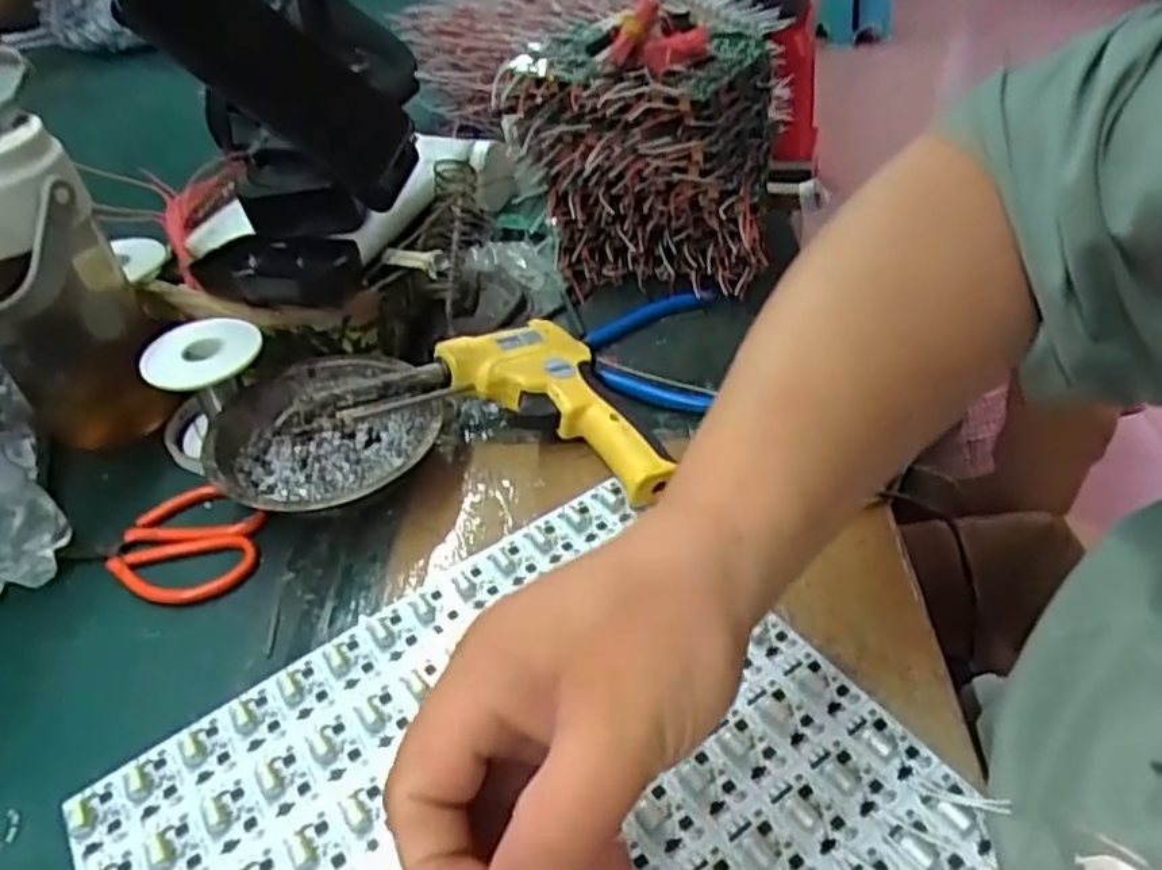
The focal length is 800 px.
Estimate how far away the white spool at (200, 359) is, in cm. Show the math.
Opposite edges: (140, 374), (261, 334)
Real size ≈ 7.5 cm
Size in pixels = √((261 - 140)² + (374 - 334)²) = 127 px
Distance from the camera = focal length · real size / size in pixels = 800 · 7.5 / 127 = 47.2 cm
